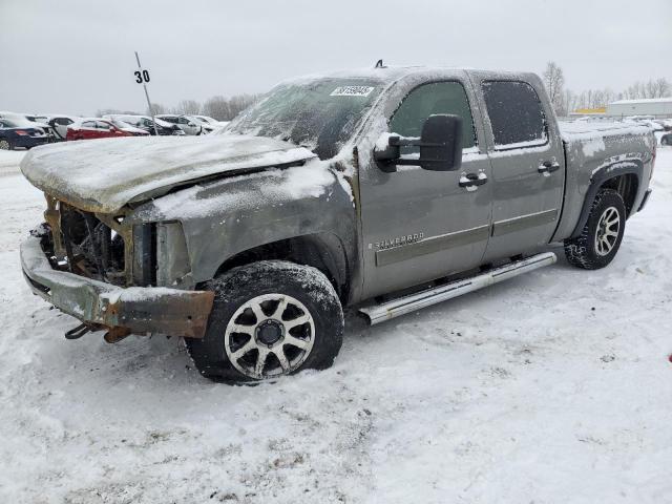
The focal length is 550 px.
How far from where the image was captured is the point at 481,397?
2.92 m

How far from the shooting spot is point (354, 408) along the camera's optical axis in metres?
2.83

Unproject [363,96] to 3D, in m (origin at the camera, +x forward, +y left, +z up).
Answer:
(3.44, -0.17, 0.97)

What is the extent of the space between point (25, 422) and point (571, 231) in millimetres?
4169

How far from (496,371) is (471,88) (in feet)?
6.27

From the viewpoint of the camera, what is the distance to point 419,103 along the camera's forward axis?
3543 millimetres

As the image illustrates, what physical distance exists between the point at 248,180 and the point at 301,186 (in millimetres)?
301

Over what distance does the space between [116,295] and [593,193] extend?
3.87 m

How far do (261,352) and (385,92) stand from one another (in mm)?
1720

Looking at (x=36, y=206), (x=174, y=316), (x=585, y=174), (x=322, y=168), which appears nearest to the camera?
(x=174, y=316)

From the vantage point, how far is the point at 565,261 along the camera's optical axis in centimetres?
530

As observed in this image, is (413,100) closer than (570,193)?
Yes

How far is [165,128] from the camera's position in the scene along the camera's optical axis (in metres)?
25.0

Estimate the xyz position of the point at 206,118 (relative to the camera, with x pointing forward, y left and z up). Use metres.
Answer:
(32.12, 7.56, 7.80)

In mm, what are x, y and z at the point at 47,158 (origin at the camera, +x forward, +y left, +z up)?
(3422, 1789, 583)

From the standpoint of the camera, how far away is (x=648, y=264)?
5.03 m

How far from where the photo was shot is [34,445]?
255 cm

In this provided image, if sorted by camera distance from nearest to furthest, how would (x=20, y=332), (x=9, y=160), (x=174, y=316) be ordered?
1. (x=174, y=316)
2. (x=20, y=332)
3. (x=9, y=160)

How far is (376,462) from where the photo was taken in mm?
2424

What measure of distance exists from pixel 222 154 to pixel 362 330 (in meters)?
1.61

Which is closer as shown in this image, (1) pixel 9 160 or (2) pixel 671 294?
(2) pixel 671 294

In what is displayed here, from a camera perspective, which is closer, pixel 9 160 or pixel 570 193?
pixel 570 193

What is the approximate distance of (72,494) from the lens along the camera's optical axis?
225cm
